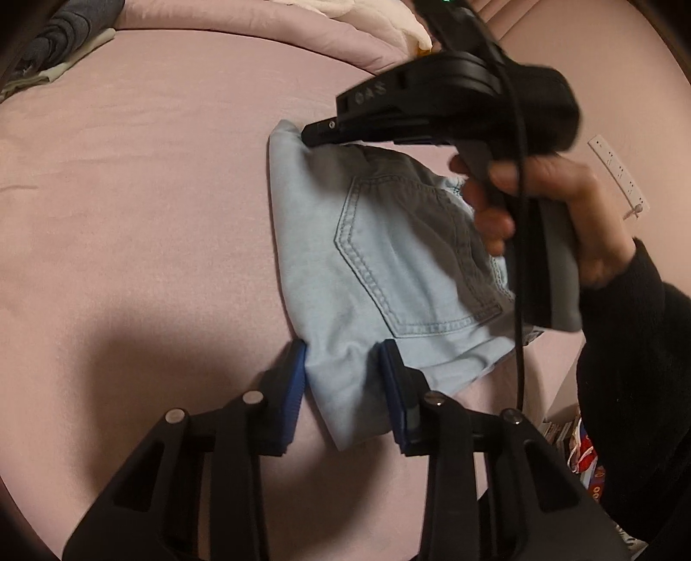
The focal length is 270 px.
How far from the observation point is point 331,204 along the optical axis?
0.462ft

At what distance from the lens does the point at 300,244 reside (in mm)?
126

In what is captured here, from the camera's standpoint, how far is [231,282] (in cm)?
10.8

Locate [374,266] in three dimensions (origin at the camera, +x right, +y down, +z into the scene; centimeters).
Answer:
(1.4, -0.7, 14.0)

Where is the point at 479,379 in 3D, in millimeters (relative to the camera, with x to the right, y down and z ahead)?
(94, 71, 162)

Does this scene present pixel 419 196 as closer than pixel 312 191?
No

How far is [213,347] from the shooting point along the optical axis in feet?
0.302

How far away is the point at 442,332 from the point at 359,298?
56mm

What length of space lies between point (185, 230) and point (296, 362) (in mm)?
80

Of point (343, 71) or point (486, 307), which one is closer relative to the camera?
point (486, 307)

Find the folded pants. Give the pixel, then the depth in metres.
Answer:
(388, 268), 0.144 metres

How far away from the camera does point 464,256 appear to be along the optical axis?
0.172 m

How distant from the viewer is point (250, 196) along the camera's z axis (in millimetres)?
135

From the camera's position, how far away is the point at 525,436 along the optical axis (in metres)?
0.055

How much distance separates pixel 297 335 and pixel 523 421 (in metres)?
0.096

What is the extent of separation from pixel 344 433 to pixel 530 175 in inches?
5.14

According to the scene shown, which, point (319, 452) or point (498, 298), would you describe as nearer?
point (319, 452)

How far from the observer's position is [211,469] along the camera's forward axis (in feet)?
0.152

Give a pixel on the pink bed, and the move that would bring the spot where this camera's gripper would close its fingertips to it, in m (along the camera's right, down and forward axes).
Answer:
(151, 207), offset (-0.096, -0.070, -0.030)
